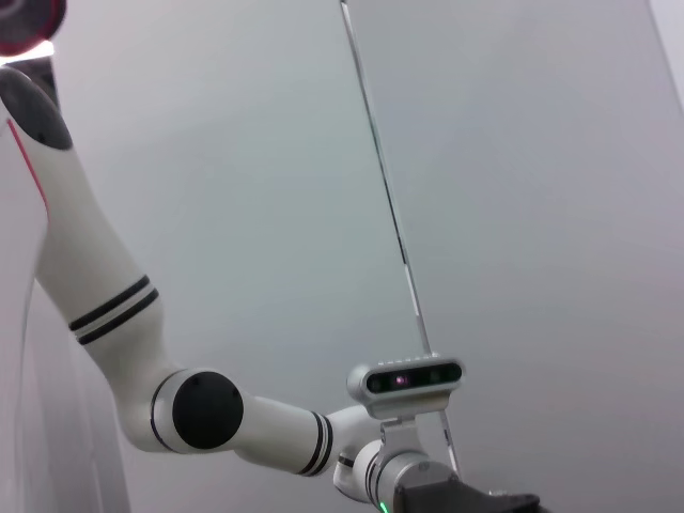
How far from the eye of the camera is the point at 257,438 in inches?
19.61

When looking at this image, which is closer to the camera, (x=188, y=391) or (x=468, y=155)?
(x=188, y=391)

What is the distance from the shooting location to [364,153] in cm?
81.4

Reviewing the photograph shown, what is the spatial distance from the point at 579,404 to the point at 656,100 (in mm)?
373

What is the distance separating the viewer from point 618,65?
2.578 ft

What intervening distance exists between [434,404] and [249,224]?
401mm

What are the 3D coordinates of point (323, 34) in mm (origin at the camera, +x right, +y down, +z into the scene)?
(-33, -286, 832)

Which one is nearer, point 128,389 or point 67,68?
point 128,389

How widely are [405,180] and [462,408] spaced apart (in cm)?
29.2

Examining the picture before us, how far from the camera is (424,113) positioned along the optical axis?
0.807m

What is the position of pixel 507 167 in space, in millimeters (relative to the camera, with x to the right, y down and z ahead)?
(192, -111, 791)

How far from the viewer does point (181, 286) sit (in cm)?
80.7

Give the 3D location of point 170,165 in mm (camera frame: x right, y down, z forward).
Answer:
(-227, -118, 823)

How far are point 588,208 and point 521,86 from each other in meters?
0.170

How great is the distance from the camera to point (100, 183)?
32.31 inches

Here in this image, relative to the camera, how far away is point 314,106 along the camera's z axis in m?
0.824

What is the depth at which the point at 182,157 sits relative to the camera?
823 millimetres

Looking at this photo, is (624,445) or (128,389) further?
(624,445)

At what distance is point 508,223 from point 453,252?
7.4 centimetres

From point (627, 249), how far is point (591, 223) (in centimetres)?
5.1

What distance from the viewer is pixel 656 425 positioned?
2.512 feet
